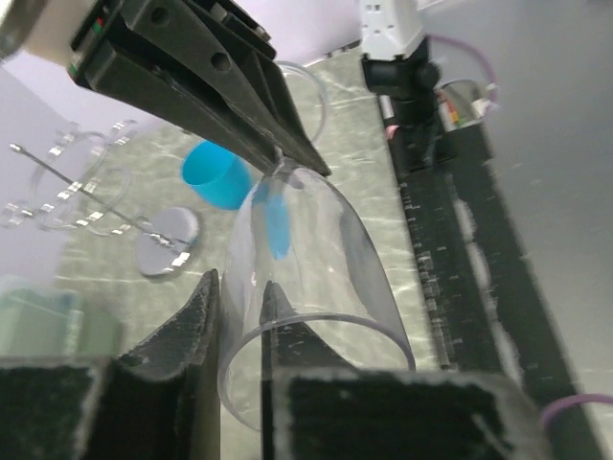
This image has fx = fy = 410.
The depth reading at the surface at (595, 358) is 43.1cm.
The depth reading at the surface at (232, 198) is 56.9cm.
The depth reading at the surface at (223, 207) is 58.3cm.
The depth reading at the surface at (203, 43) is 18.0cm.
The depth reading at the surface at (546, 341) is 45.1cm.
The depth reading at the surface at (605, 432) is 40.0cm.
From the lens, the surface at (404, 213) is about 58.9cm away.
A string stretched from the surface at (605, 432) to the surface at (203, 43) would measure 47.0cm.
